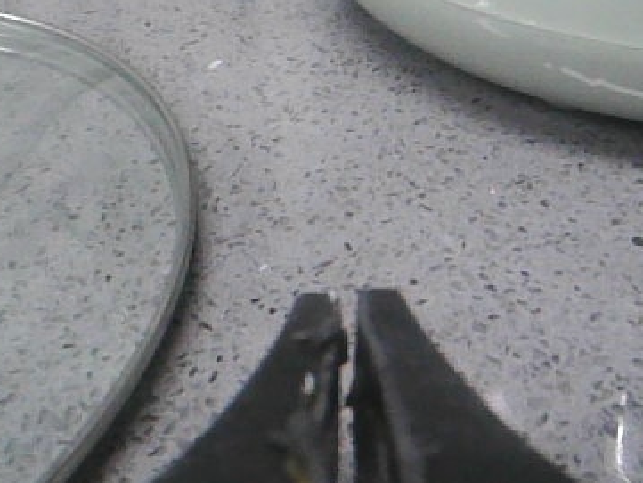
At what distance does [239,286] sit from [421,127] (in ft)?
0.258

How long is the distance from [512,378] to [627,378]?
0.023 metres

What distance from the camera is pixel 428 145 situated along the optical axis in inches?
9.41

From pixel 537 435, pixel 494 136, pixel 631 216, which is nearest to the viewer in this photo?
pixel 537 435

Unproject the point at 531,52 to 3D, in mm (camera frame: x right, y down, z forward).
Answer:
(52, -47, 214)

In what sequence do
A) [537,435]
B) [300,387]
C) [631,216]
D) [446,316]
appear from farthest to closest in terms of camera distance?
[631,216]
[446,316]
[537,435]
[300,387]

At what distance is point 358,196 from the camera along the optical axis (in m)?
0.222

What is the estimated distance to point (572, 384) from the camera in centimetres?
17.4

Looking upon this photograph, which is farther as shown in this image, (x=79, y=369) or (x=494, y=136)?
(x=494, y=136)

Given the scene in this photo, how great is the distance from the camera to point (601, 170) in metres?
0.228

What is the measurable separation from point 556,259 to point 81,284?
0.353 ft

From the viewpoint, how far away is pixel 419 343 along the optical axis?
0.098m

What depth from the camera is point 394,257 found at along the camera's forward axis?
0.204 metres

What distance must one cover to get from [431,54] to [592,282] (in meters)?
0.089

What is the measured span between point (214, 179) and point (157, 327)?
56 mm

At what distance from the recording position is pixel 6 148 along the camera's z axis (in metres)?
0.243

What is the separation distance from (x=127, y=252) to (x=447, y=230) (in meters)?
0.076

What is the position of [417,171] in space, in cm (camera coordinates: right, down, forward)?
(2.5, -1.8, 23.0)

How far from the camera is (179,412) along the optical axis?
0.172m

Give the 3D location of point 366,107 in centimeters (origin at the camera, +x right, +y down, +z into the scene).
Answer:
(1.3, -3.9, 25.5)

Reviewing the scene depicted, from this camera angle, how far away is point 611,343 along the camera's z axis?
7.16 inches

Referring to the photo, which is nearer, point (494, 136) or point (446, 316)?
point (446, 316)

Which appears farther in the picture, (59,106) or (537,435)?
(59,106)
